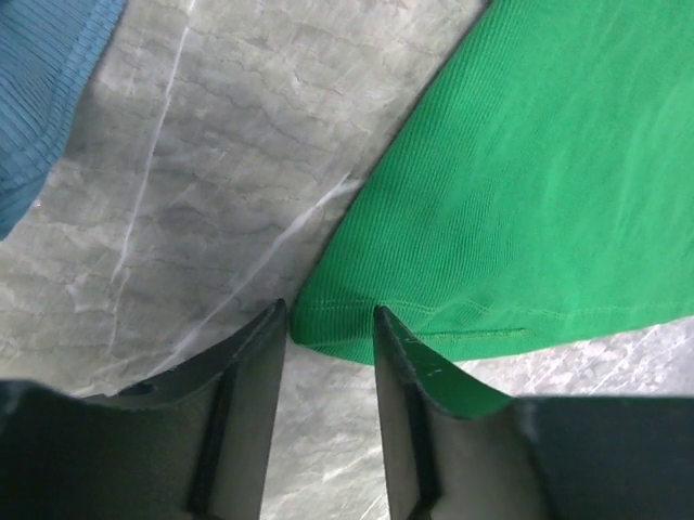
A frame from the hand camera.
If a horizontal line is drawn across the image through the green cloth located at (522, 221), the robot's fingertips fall below it.
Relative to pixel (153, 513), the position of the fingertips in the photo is higher.
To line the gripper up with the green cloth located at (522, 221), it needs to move 83 mm to the right.
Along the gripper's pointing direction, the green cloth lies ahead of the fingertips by 53 mm.
